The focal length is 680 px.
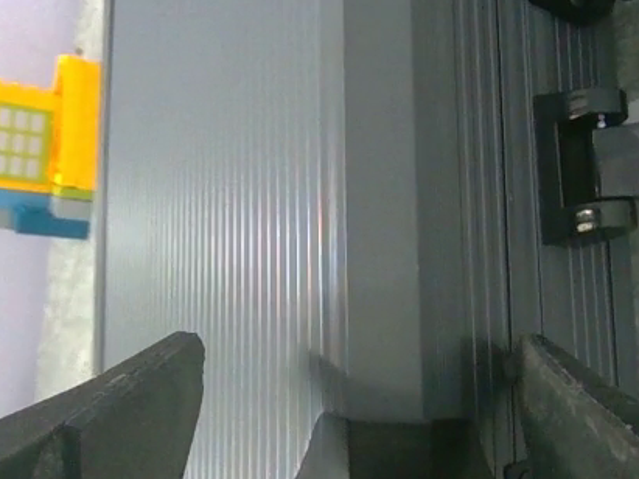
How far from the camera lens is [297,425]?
0.156 metres

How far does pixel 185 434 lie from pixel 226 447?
0.158 ft

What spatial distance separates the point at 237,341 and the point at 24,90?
569mm

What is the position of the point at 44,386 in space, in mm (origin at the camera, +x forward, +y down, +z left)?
(854, 182, 336)

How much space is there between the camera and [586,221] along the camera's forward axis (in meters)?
0.154

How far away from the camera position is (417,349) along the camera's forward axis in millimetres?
134

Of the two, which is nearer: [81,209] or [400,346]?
[400,346]

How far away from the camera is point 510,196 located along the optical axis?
15.5cm

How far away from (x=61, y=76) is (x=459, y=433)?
63.4 centimetres

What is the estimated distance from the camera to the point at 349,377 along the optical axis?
0.139 metres

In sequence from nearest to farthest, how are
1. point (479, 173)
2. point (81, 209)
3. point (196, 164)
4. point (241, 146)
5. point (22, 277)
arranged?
point (479, 173) → point (241, 146) → point (196, 164) → point (81, 209) → point (22, 277)

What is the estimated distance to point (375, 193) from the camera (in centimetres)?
14.2

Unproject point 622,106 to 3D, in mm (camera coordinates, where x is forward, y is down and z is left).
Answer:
(156, -32, -72)

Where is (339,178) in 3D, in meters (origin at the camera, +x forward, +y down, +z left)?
(0.147, -0.013, -0.005)

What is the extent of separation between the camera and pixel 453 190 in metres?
0.144

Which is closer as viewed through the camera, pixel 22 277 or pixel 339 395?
pixel 339 395

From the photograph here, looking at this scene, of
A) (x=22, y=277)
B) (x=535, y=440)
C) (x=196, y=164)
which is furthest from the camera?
(x=22, y=277)

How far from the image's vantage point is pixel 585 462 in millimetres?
93

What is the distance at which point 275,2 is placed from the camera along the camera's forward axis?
7.22 inches

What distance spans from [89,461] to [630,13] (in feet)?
0.633

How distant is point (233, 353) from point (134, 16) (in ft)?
0.555

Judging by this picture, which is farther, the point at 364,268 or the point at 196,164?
the point at 196,164

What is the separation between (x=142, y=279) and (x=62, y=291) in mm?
597
